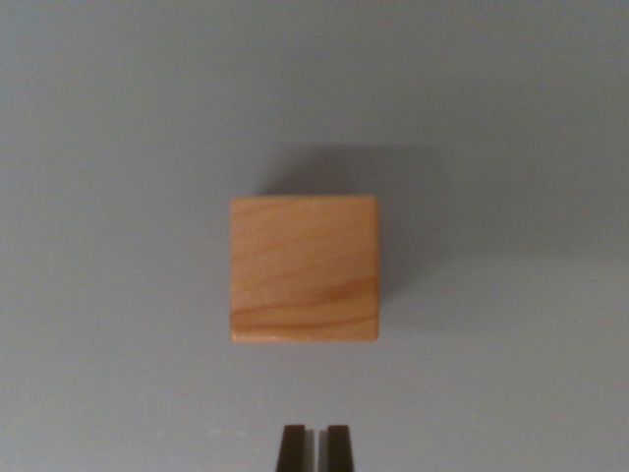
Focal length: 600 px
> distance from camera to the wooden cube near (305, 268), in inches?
7
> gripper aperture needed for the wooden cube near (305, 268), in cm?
4
